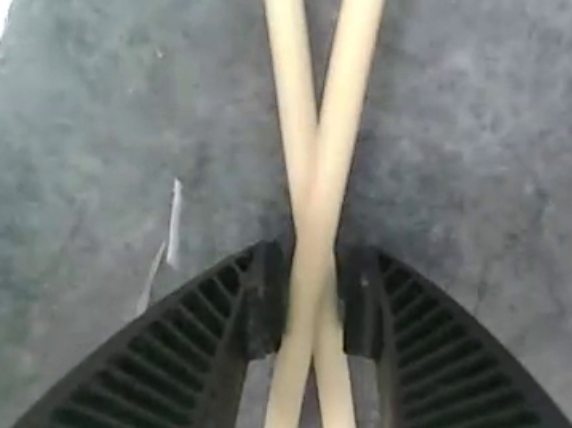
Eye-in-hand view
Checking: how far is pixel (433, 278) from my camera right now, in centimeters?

Looks like 11.9 centimeters.

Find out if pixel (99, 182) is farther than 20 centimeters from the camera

no

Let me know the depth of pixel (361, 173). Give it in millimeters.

114 millimeters from the camera.

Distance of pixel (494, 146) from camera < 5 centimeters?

no

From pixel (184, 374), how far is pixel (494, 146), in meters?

~0.057 meters

